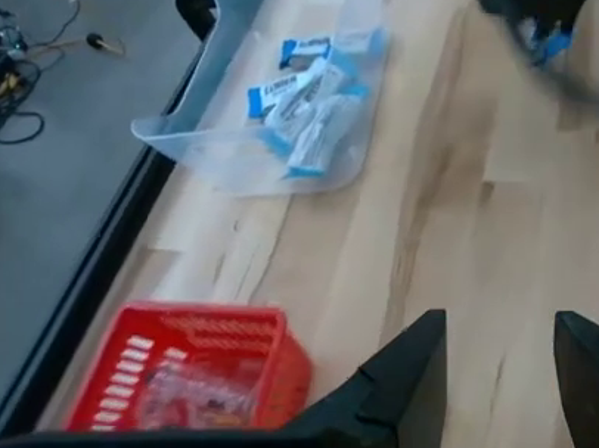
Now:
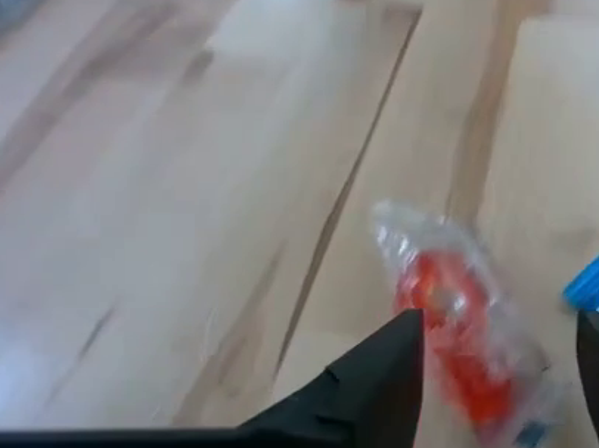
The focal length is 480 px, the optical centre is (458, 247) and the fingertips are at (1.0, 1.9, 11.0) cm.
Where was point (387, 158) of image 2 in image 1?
out of view
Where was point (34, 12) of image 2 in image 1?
[366, 166]
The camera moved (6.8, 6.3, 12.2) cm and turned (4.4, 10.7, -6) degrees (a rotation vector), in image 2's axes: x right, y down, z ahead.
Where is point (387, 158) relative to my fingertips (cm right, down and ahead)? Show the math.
Match in image 1: out of view, so can't triangulate
Depth ≈ 16.6 cm
Right of the camera = (x − centre x) × depth / focal length = (387 − 458) × 16.6 / 480 = -2.5 cm
Down from the camera = (y − centre y) × depth / focal length = (158 − 247) × 16.6 / 480 = -3.1 cm
From the fingertips = (right, down, depth) − fingertips = (-2.5, -3.1, 16.6) − (1.0, 1.9, 11.0) = (-3.5, -5.0, 5.6) cm
Would closing now pinch that exact spot? no
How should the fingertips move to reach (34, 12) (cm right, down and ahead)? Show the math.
Match in image 1: (366, 166)
Lens distortion: small
Corrected for the turn = (366, 166) rotated by (-4.4, -10.7, 6) degrees = (278, 186)
Parallax in x = 278 − 34 = 244 px
Pixels from centre = 278 − 458 = -180 px
Depth = (focal length × move right − pixels from centre × move ahead) / parallax = (480 × 6.8 − (-180) × 12.2) / 244 = (3264 − (-2196)) / 244 = 5460 / 244 = 22.4 cm
Right of the camera ≈ -20.0 cm
Down from the camera ≈ -11.1 cm
From the fingertips = (right, down, depth) − fingertips = (-20.0, -11.1, 22.4) − (1.0, 1.9, 11.0) = (-21.0, -13.0, 11.4) cm
Would closing now pinch that exact spot? no
